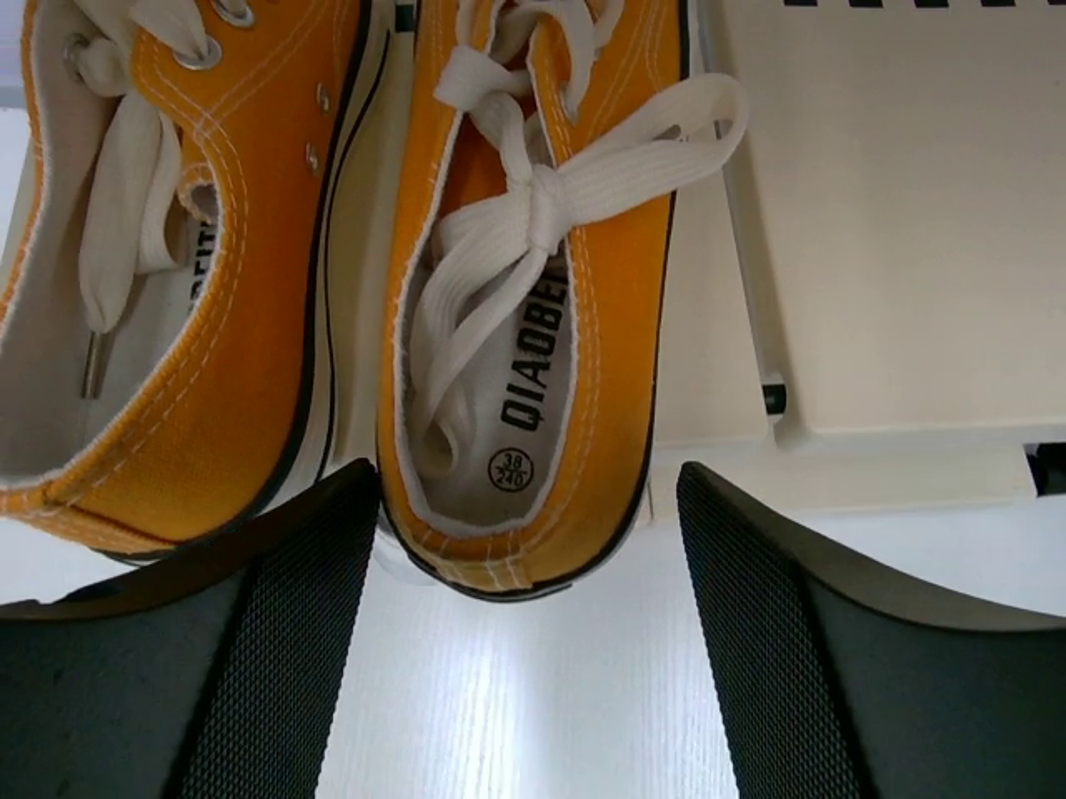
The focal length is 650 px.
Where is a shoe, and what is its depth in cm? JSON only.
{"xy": [560, 115], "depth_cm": 13.2}
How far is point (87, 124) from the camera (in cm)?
14.9
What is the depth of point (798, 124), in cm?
21.5
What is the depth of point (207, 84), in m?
0.14
